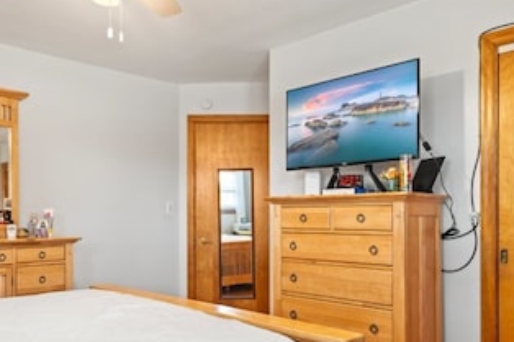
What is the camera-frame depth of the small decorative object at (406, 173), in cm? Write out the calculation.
Edges: (406, 154), (406, 192)
Real size across the view ≈ 21.1 cm
Apparent size = 192 - 154 = 38 px
Focal length ≈ 500 px
Depth = focal length · real size / apparent size = 500 · 21.1 / 38 = 277.6 cm
